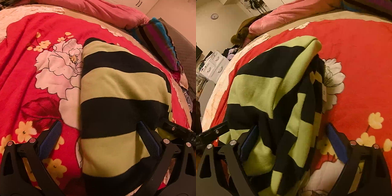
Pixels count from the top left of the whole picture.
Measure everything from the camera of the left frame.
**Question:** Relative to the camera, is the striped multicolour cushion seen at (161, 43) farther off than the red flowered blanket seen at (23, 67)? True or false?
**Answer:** true

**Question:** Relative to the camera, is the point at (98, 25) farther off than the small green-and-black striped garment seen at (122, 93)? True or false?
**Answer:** true

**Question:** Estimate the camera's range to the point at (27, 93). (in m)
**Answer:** 0.100 m

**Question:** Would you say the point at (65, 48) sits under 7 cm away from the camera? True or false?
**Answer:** false

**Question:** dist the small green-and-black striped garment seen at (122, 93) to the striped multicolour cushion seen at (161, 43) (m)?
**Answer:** 0.690 m

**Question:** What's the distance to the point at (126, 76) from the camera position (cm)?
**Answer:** 10.5 cm

